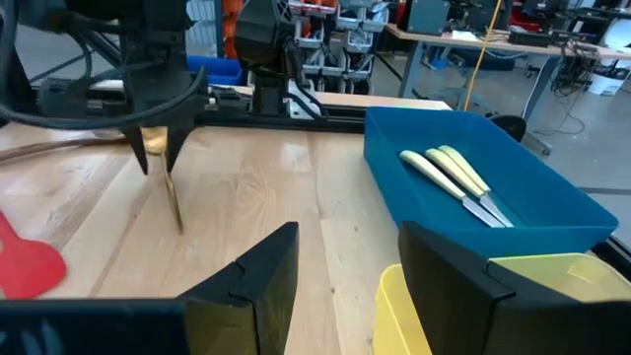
Query: When the pale-handled utensil seen at [412, 158] and the red spatula seen at [32, 261] are slid together sideways, which edge of the red spatula seen at [32, 261] makes contact, left or right?
Result: right
Query: The arm must reach the red spatula seen at [32, 261], starting from the pale-handled utensil seen at [412, 158]; which direction across the image is that, left or right?
Result: left
Query: Picture a shutter sliding down over the image from the top. Which gets covered first: the red spatula seen at [32, 261] or the pale-handled utensil seen at [412, 158]?
Result: the pale-handled utensil
Query: Suppose you tipped the photo onto its side so its top edge faced right. Which of the red spatula seen at [32, 261] or the pale-handled utensil seen at [412, 158] would sit nearer the left edge?
Result: the red spatula
